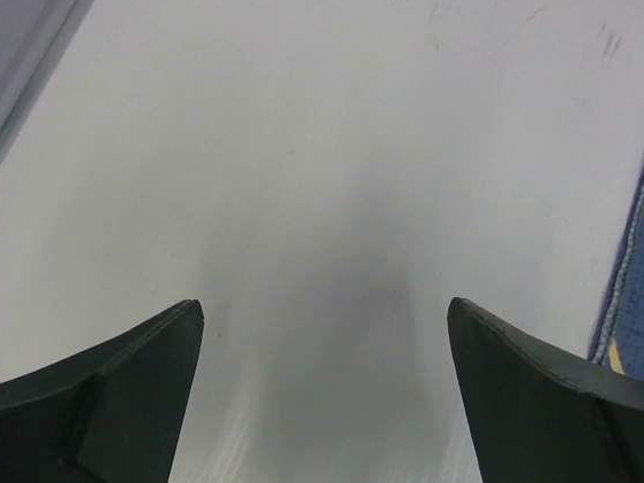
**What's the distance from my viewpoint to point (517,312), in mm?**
176 millimeters

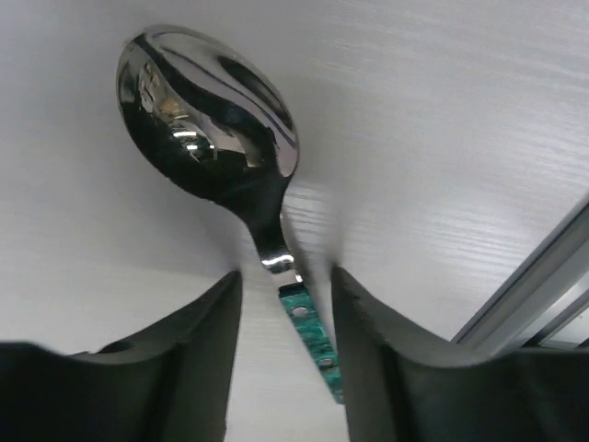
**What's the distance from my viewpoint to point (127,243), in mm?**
133 millimeters

